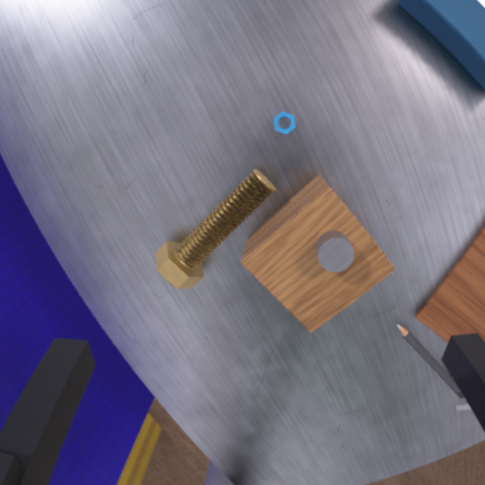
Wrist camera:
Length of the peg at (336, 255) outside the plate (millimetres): 13
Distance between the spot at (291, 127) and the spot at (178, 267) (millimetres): 114
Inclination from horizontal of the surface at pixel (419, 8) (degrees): 90
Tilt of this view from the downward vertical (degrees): 20
